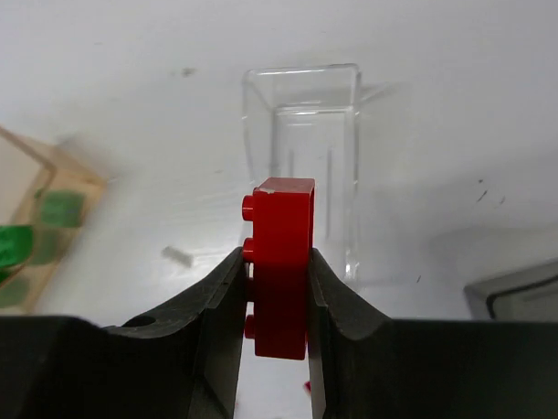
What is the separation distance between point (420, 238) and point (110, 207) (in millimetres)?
276

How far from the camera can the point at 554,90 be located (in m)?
0.265

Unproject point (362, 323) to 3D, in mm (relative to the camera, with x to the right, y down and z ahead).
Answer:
(17, 23, 73)

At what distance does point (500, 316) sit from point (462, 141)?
0.137 metres

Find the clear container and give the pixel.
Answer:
[300,70]

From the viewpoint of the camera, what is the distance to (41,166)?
35.7 centimetres

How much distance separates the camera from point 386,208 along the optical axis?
0.286 meters

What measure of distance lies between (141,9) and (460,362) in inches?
15.92

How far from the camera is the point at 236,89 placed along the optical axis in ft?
1.050

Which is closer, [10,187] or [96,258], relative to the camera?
[96,258]

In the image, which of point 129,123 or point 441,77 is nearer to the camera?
point 441,77

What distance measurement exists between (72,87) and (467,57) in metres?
0.362

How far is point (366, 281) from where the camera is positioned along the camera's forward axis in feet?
0.937

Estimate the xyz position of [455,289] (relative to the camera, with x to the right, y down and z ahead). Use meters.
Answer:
(0.136, 0.062, 0.271)

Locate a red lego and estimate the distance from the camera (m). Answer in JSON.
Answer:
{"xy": [282, 259], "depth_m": 0.127}

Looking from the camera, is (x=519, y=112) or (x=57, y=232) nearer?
(x=519, y=112)

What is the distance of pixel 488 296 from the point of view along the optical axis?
26.5 centimetres

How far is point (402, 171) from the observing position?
285mm

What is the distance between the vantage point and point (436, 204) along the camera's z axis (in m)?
0.278
